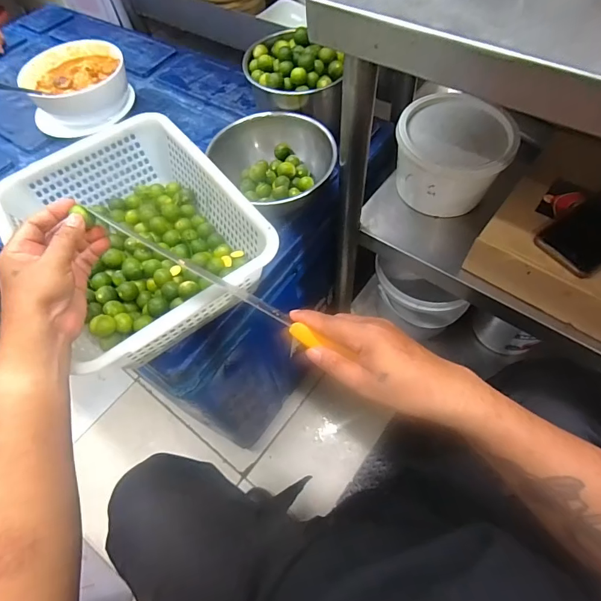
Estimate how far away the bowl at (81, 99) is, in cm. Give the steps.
Opposite edges: (16, 82), (128, 82)
True span ≈ 21.8 cm
Apparent span = 128 - 16 = 112 px
Focal length ≈ 390 px
Distance = focal length · true span / apparent span = 390 · 21.8 / 112 = 75.9 cm
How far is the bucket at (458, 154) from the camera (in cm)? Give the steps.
Opposite edges: (456, 91), (456, 217)
True span ≈ 19.7 cm
Apparent span = 217 - 91 = 126 px
Distance = focal length · true span / apparent span = 390 · 19.7 / 126 = 61.0 cm
